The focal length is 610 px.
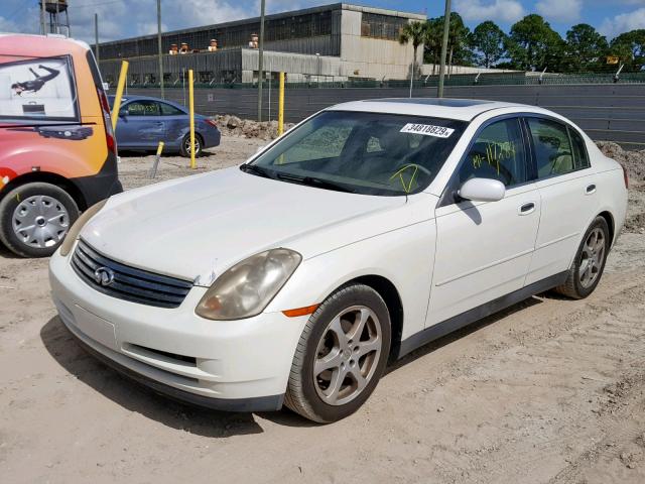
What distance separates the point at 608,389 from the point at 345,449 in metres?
1.76

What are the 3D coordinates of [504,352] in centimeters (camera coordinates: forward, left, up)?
(417, -123, -75)

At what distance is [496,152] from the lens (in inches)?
165

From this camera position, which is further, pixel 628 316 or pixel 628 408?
pixel 628 316

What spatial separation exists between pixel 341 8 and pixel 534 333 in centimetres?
5798

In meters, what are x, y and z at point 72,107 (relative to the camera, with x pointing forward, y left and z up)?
(5.76, 2.35, 1.26)

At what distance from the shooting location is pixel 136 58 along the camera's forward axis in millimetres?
70312

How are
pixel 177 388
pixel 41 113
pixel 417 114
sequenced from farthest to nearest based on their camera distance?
pixel 41 113
pixel 417 114
pixel 177 388

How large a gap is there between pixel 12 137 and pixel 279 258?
12.7ft

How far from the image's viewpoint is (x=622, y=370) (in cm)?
396

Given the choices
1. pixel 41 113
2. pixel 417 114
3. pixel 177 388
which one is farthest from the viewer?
pixel 41 113

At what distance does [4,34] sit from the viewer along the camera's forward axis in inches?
217

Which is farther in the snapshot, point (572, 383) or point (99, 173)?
point (99, 173)

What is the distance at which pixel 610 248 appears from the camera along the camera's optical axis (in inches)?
217

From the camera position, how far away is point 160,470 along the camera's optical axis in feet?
9.02

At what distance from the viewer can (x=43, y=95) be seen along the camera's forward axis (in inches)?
222

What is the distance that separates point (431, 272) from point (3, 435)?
2350 millimetres

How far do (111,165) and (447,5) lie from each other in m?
18.7

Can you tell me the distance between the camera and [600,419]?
3.36 metres

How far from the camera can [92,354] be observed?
3.22 metres

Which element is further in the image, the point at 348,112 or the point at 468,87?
the point at 468,87

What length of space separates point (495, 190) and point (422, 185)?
1.38ft

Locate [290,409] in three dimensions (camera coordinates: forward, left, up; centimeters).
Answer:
(317, 16, -87)
